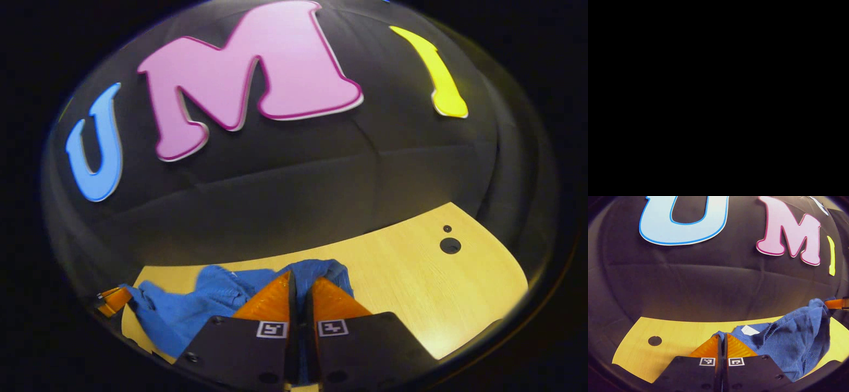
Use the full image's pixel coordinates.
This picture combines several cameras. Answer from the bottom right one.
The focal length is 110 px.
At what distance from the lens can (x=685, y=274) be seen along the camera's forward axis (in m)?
0.301

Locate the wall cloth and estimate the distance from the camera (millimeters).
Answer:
[696,280], 320 millimeters

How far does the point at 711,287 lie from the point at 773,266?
0.754 ft

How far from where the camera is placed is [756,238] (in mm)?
260

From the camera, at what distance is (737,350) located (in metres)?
0.094

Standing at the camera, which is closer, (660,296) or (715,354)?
(715,354)

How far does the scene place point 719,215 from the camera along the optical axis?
20.7 cm

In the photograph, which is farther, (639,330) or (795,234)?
(639,330)

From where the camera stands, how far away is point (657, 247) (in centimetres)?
24.0

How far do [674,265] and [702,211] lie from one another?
19.8cm

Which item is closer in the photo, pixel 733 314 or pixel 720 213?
pixel 720 213

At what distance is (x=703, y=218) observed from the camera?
0.678 ft

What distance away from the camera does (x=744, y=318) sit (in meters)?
0.448

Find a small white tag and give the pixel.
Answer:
(749, 330)

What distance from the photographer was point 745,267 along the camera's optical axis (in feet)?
1.007

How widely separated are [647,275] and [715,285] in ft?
0.771

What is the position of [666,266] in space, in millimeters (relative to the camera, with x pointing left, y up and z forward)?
(157, 93, 277)

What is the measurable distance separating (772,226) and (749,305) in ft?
1.151

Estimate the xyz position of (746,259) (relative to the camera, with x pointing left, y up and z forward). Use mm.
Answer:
(-85, 117, 290)
